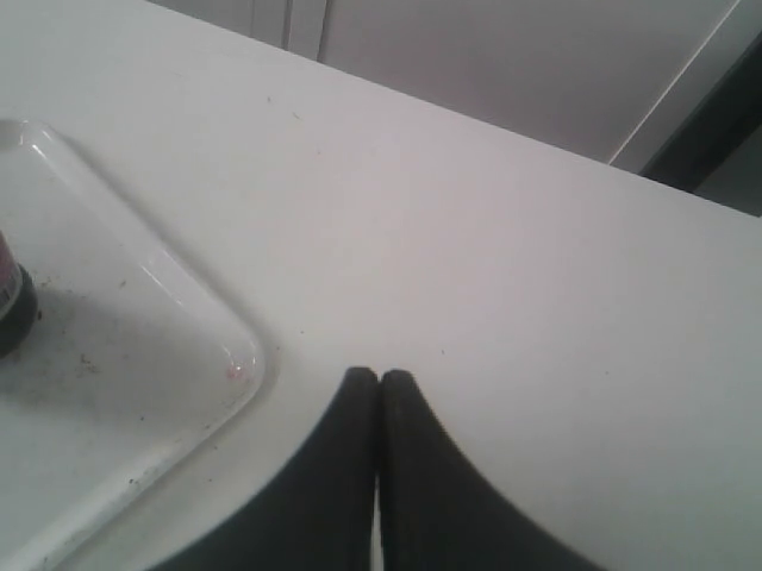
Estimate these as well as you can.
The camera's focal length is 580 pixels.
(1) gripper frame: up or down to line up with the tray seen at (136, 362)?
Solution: Move the gripper down.
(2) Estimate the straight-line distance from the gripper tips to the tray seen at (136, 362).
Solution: The fingertips are 24.8 centimetres from the tray.
